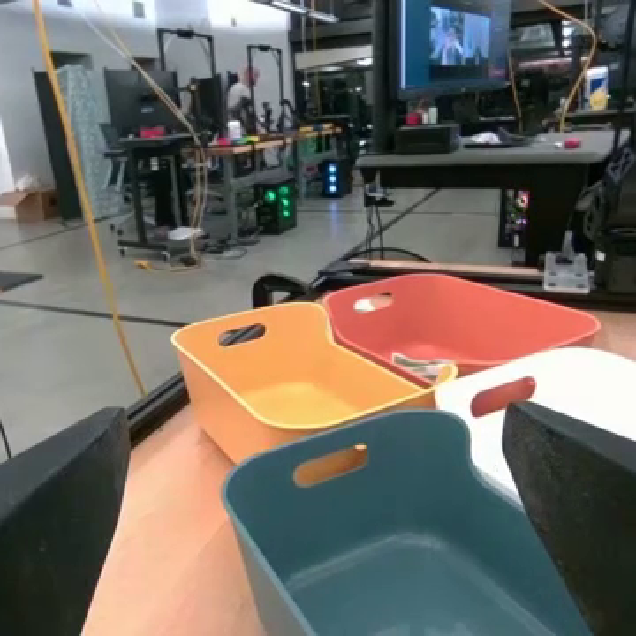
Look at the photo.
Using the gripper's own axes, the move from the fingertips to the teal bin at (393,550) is 6.8 cm to the right, 18.5 cm down and 17.5 cm forward.
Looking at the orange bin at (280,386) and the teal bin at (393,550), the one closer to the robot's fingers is the teal bin.
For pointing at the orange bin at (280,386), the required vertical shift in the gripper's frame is down.
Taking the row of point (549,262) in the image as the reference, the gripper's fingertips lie below it.
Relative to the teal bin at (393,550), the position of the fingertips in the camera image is higher.
